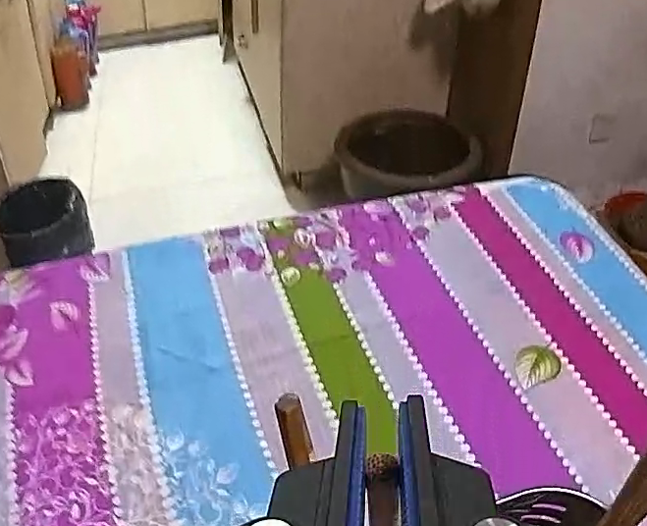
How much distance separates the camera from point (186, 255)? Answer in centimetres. About 57.1 cm from the camera.
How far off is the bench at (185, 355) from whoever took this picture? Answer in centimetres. 48.5 cm.
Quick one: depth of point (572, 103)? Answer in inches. Estimated at 60.8 in.
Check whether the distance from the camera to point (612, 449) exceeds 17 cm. Yes
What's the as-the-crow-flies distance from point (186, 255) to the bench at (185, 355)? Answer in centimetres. They're about 12.1 cm apart.
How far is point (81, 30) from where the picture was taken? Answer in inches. 93.1 in.
